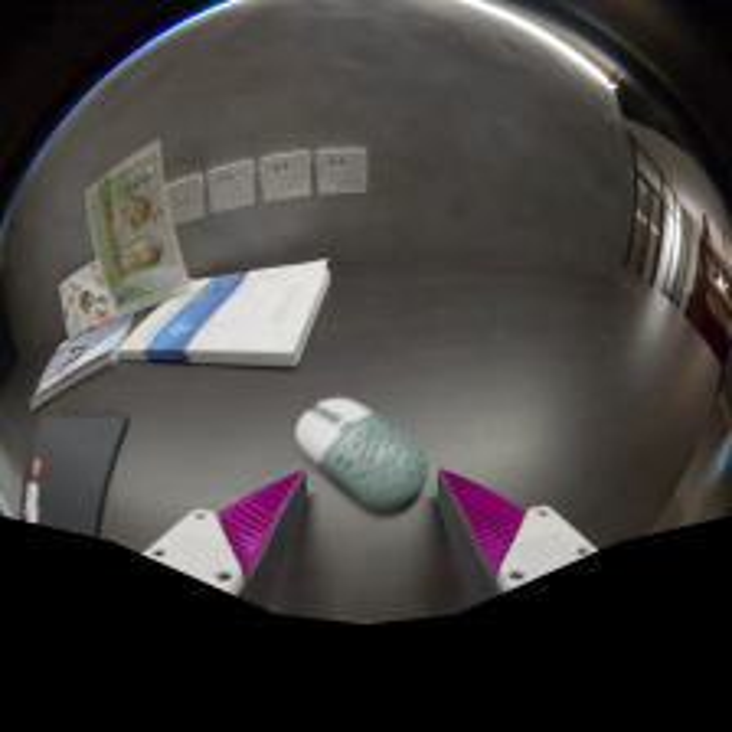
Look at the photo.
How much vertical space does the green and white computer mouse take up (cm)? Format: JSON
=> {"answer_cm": 2.7}
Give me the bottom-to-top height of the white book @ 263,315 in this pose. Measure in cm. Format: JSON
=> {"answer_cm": 3.5}
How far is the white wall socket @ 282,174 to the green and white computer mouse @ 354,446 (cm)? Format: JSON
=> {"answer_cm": 46.6}
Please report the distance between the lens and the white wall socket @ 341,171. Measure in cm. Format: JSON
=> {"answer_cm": 42.2}
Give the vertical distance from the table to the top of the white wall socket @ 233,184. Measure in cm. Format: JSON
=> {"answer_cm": 22.9}
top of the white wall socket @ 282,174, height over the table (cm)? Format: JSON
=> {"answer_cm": 22.8}
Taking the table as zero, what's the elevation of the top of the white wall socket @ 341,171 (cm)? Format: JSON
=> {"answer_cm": 23.5}
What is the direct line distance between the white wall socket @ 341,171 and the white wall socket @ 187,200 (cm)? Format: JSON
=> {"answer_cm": 29.4}
